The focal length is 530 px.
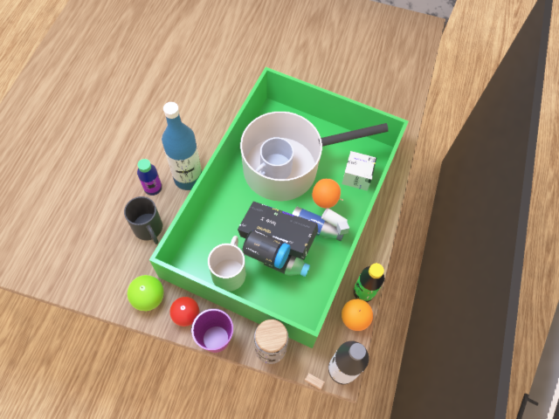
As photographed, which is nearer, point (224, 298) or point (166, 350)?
point (224, 298)

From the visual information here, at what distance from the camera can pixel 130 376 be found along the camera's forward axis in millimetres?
1928

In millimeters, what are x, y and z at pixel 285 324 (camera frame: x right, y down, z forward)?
(12, 244, 1135)

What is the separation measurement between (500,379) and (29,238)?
110.6cm

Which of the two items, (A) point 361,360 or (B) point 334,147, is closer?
(A) point 361,360

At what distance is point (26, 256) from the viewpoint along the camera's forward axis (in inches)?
50.88

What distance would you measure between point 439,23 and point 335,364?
1133mm

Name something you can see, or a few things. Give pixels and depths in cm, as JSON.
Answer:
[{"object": "jar", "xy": [271, 341], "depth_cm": 108.7}, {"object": "cup", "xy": [212, 330], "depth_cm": 122.4}, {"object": "mug", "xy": [141, 215], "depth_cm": 134.2}, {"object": "box", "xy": [359, 170], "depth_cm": 134.8}]

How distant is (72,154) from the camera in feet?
4.658

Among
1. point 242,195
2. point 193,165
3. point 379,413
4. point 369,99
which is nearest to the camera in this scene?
point 193,165

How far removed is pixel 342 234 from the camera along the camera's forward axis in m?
1.270

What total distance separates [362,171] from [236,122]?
1.118 ft

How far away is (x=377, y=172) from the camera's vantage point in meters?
1.421

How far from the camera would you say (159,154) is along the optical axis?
1428 mm

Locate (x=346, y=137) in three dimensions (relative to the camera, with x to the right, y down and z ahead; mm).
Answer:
(165, -178, 1318)

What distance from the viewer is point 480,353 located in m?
1.163

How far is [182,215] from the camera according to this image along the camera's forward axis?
4.039 ft

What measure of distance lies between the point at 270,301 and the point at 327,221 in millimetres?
235
